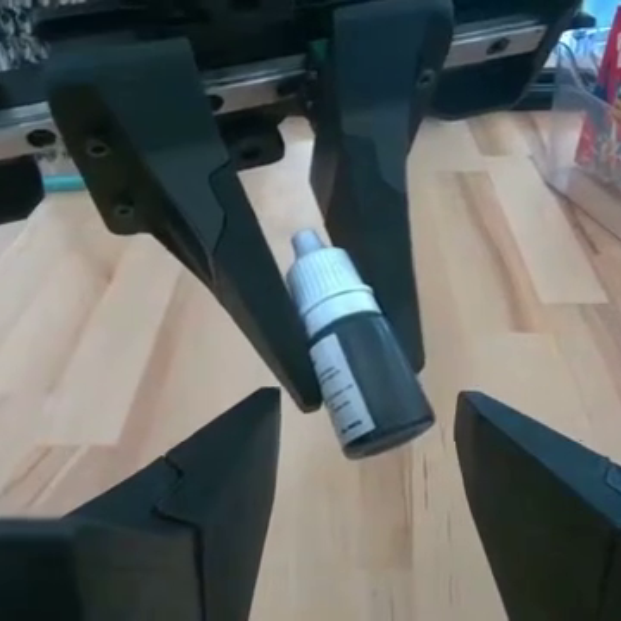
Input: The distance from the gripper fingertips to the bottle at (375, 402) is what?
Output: 0.8 centimeters
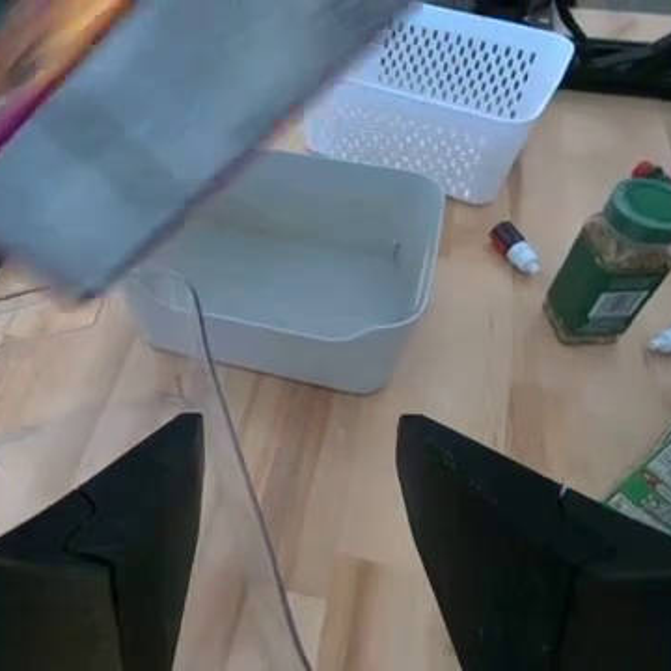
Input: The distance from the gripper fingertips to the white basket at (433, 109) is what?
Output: 41.0 centimeters
